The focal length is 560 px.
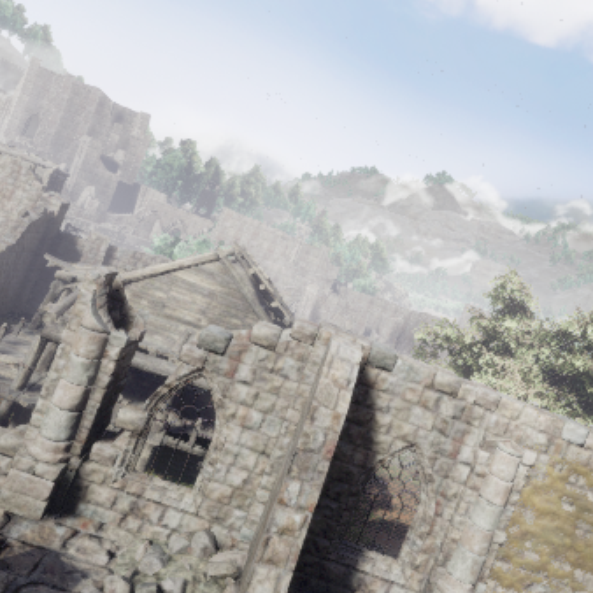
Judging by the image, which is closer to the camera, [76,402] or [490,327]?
[76,402]

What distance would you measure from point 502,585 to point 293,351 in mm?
7757

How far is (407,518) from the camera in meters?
25.0

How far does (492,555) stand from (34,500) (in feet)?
34.6

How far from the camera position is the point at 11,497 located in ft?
43.1

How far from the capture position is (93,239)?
3815cm

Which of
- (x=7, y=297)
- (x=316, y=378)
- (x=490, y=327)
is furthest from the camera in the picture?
(x=7, y=297)

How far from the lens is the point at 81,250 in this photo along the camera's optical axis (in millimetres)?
38497

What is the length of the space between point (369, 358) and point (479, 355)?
11124mm

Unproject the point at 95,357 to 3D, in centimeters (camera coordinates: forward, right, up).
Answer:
(1312, -436, -132)

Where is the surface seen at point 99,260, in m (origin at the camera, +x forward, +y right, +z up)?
(38.50, -12.70, 2.42)

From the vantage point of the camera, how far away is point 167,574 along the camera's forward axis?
12.2m

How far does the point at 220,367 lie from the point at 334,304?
60908 mm

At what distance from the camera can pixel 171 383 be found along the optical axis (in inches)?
535

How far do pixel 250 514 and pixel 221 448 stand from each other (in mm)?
1674

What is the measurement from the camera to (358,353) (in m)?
12.0

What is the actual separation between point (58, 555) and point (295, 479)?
5430mm

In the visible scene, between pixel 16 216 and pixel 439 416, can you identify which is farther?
pixel 16 216

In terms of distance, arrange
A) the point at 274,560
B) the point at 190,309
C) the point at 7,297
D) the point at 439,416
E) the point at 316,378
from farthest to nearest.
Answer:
the point at 7,297
the point at 190,309
the point at 439,416
the point at 316,378
the point at 274,560

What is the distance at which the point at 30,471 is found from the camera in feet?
43.0

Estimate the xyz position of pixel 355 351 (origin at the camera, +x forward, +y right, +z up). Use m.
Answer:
(12.01, 1.31, -1.18)

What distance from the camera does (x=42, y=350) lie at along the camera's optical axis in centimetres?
1961

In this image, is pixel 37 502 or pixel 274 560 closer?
pixel 274 560
